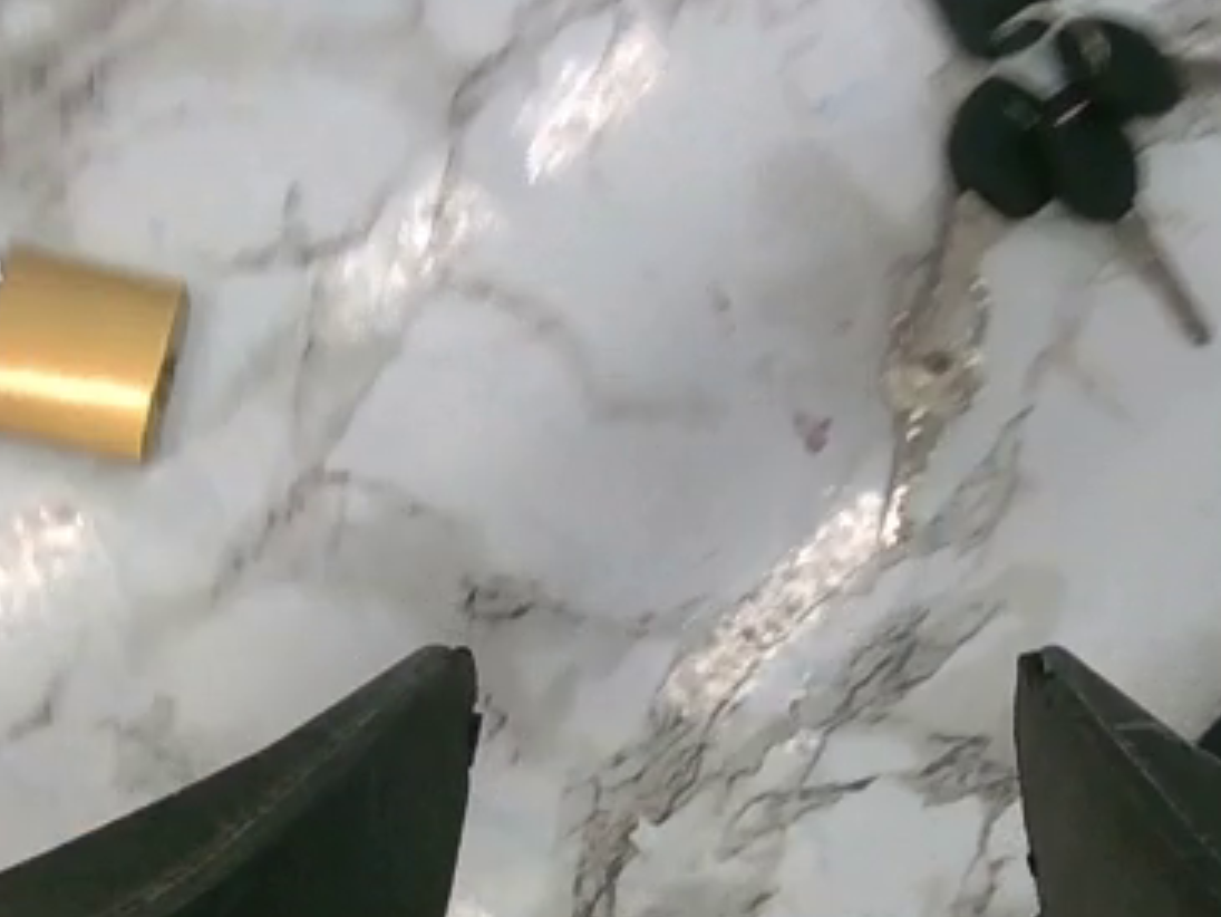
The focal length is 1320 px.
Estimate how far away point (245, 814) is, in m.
0.096
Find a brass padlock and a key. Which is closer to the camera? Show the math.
Brass padlock: at (78, 349), depth ≈ 20.1 cm
Key: at (995, 145), depth ≈ 26.6 cm
Depths: 20.1 < 26.6
Closer: brass padlock
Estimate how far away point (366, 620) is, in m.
0.228
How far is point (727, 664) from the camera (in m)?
0.250
